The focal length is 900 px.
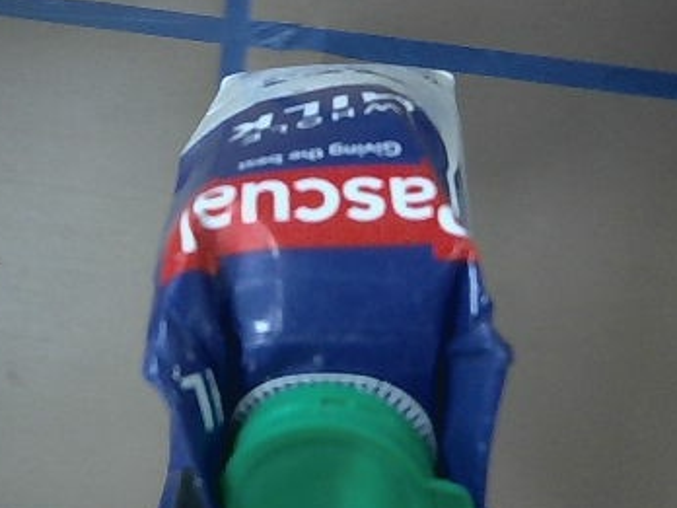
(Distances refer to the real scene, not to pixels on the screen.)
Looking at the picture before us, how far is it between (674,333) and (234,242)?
27.9cm

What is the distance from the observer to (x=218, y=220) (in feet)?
0.453

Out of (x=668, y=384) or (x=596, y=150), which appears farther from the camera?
(x=668, y=384)

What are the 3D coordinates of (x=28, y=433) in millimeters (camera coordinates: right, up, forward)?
(-140, -81, 403)

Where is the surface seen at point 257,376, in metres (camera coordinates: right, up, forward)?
(-0.012, -0.018, 0.132)

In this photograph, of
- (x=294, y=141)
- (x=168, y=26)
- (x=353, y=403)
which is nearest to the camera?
(x=353, y=403)

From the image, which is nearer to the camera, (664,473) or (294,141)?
(294,141)

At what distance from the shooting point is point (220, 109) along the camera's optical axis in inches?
7.30

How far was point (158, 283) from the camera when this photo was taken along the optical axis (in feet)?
0.458

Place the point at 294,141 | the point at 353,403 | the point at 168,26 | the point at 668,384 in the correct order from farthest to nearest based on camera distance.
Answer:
the point at 668,384 → the point at 168,26 → the point at 294,141 → the point at 353,403

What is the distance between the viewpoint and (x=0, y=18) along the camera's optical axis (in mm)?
343

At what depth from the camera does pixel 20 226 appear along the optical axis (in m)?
0.371

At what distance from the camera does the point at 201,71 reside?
346 mm

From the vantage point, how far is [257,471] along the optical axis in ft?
0.407

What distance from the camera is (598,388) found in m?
0.381

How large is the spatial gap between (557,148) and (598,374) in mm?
95

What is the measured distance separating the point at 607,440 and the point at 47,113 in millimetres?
265

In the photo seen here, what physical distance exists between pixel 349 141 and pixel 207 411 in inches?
1.96

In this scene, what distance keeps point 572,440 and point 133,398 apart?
18.6cm

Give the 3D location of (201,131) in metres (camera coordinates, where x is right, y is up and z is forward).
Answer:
(-0.028, 0.025, 0.185)

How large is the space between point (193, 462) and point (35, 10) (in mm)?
265

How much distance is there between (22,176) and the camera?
1.193 ft

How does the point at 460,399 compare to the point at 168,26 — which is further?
the point at 168,26
